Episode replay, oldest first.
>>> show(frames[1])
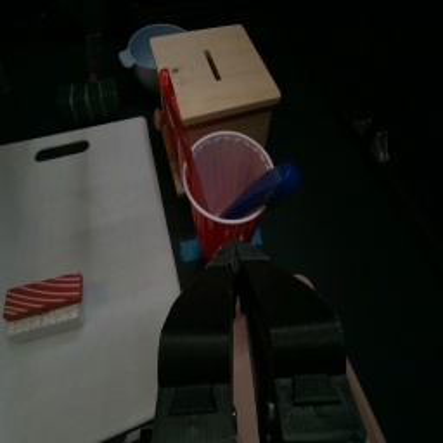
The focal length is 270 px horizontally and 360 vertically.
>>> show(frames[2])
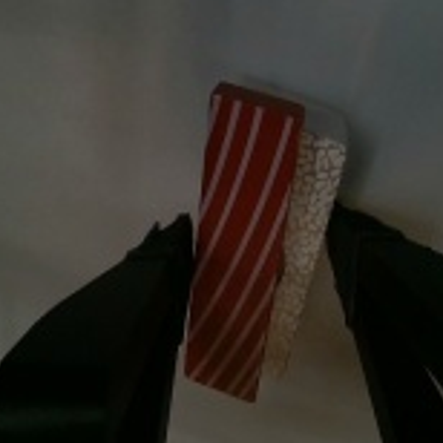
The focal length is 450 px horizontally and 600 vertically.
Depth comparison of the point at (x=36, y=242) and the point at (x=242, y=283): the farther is the point at (x=36, y=242).
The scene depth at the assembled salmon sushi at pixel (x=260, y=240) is 13.2 cm.
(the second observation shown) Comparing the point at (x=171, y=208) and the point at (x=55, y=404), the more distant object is the point at (x=171, y=208).
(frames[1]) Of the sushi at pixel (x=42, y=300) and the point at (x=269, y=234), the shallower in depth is the sushi at pixel (x=42, y=300).
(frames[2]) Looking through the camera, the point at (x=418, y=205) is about 15.2 cm away.
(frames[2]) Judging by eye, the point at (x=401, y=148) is 14.6 cm from the camera.
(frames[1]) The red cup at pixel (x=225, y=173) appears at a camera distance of 33.8 cm.
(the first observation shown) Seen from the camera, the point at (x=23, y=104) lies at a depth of 47.2 cm.
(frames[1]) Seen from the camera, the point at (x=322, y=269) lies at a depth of 36.5 cm.
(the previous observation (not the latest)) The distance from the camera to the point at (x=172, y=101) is 21.9 cm.
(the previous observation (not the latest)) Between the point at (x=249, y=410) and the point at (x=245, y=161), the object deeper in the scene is the point at (x=245, y=161).
